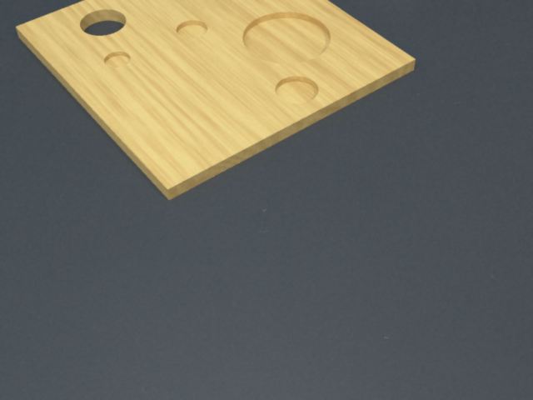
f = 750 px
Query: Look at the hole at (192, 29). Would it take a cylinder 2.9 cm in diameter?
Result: No
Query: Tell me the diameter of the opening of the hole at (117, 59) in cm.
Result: 1.6 cm
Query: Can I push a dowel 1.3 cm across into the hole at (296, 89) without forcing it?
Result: Yes
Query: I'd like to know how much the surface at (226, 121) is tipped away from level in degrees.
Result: 0 degrees
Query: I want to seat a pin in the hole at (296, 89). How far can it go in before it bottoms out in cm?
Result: 0.4 cm
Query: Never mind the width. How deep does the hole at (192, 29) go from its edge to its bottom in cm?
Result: 0.4 cm
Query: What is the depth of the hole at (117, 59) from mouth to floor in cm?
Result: 0.3 cm
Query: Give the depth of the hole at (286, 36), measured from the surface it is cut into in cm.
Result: 0.5 cm
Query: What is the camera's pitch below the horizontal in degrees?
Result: 47 degrees
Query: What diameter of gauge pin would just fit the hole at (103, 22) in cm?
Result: 2.9 cm
